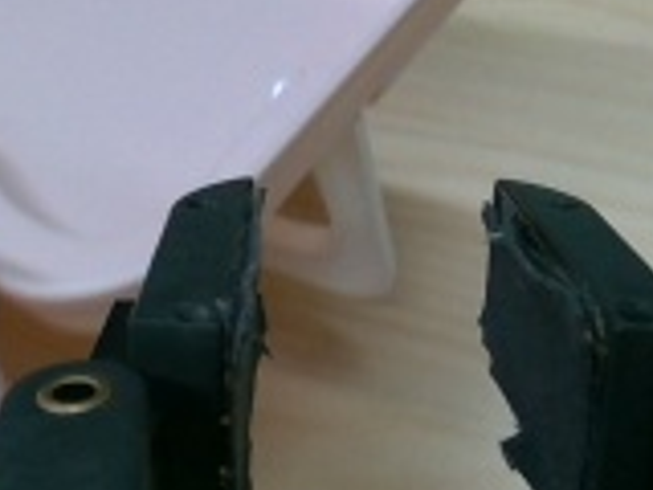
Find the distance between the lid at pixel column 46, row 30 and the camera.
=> I'd estimate 249 millimeters.
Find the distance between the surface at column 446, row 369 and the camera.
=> I'd estimate 257 millimeters.
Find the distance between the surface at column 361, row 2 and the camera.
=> I'd estimate 231 millimeters.
